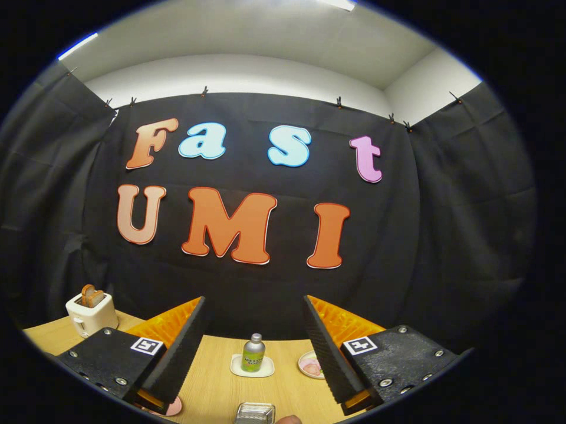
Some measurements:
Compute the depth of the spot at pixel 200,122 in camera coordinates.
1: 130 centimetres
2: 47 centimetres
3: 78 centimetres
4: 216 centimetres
3
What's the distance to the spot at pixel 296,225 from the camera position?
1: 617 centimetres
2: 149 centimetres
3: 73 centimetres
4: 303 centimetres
3
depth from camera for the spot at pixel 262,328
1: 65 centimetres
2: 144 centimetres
1
